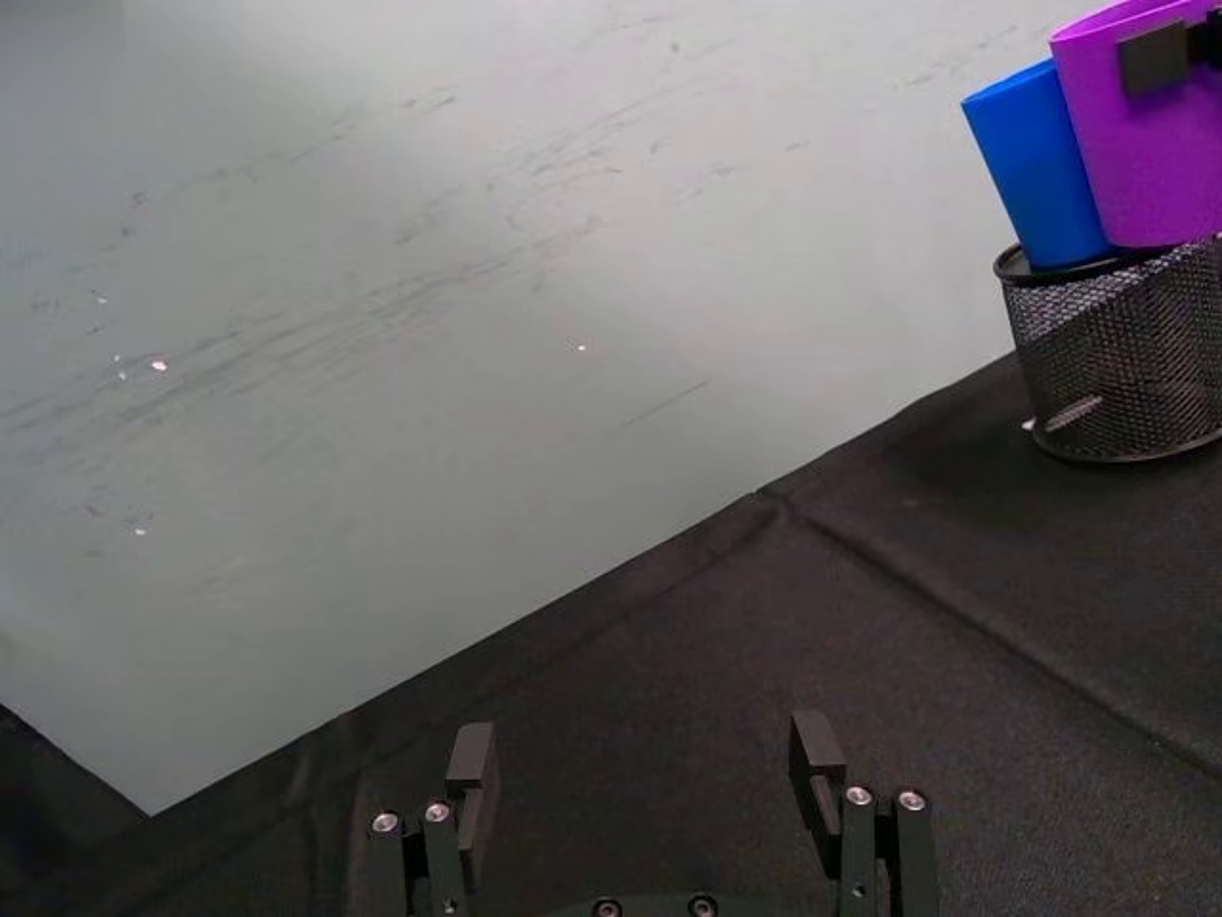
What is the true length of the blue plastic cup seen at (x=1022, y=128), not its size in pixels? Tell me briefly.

Probably 84 millimetres.

